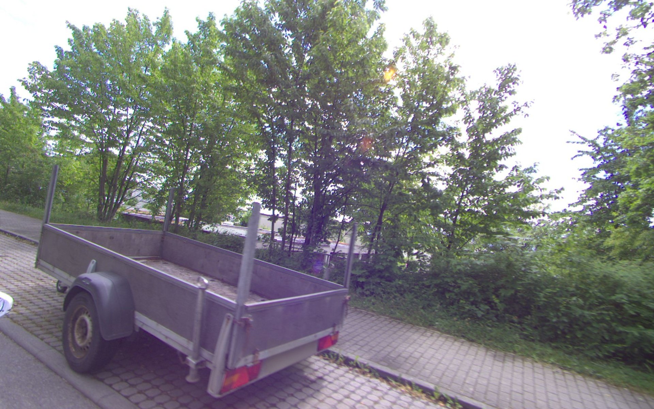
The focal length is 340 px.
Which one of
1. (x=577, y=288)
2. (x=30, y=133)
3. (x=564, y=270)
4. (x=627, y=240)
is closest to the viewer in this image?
(x=577, y=288)

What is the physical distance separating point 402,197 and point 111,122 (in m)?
9.79

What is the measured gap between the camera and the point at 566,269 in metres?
5.44

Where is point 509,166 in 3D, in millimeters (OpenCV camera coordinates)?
(3987, -991, 7403)

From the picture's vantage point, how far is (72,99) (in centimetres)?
1118

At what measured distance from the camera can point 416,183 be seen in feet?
27.6

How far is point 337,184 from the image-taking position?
8709 mm

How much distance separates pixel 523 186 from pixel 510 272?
3.66m

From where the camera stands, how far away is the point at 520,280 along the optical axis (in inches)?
223

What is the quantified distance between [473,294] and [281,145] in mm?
5884

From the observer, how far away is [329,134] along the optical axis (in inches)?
254

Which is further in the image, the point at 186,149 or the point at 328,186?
the point at 186,149

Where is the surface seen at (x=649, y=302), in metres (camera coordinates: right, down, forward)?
(4.30, 1.15, 4.51)

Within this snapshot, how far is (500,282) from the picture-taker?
223 inches

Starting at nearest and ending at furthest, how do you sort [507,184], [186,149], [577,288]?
[577,288] → [507,184] → [186,149]

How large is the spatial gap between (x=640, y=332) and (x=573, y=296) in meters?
0.97

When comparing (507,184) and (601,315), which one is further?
(507,184)

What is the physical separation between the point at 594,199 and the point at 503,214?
648 inches

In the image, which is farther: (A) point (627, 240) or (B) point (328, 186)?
(A) point (627, 240)

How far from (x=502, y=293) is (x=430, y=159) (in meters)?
4.18

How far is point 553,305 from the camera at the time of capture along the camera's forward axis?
5321mm

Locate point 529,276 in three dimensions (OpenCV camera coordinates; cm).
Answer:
(317, 96, 531)

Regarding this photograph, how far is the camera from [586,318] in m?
4.90
